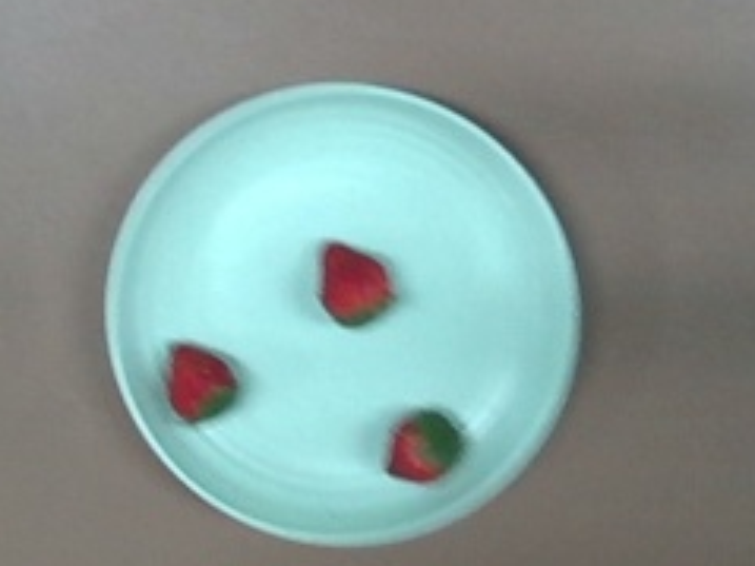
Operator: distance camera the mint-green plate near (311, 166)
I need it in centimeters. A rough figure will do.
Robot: 53cm
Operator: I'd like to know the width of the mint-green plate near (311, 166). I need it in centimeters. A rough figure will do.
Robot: 20cm
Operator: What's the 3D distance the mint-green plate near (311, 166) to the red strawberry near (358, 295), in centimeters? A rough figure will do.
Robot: 6cm
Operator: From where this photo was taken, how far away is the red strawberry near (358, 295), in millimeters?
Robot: 513mm
